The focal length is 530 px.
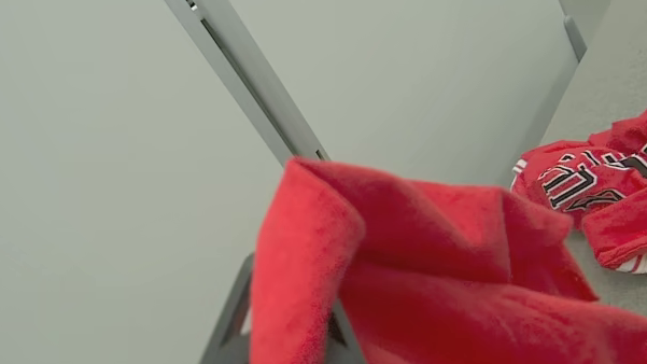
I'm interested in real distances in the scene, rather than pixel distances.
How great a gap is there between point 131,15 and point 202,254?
1.010ft

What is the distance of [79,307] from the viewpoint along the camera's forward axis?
555 mm

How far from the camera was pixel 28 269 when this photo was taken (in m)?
0.525

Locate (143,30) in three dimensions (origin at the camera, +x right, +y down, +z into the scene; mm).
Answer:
(-223, -188, 668)

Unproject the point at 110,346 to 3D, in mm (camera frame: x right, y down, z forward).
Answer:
(-250, 190, 573)

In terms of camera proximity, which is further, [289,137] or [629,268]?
[289,137]

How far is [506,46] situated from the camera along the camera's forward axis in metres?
1.267

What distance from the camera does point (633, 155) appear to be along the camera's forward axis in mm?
532

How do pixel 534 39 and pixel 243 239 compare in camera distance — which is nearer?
pixel 243 239

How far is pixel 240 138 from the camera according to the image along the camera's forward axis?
74.8cm

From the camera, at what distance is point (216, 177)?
0.711m

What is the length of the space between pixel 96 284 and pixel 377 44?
63.3 cm

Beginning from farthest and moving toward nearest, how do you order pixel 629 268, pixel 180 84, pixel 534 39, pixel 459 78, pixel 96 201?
pixel 534 39, pixel 459 78, pixel 180 84, pixel 96 201, pixel 629 268

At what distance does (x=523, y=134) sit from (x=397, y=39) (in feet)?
1.481

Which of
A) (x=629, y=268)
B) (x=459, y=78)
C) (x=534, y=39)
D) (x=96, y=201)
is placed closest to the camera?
(x=629, y=268)

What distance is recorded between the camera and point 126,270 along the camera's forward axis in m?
0.603

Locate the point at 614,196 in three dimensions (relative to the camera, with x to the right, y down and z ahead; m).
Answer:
(0.269, 0.015, 0.513)

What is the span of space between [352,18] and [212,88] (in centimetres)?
31.4

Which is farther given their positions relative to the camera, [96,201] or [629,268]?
[96,201]

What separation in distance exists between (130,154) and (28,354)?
26.1 cm

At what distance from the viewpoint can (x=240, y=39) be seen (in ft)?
2.528

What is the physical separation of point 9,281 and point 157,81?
0.999 feet

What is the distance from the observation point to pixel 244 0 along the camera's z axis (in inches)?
30.76
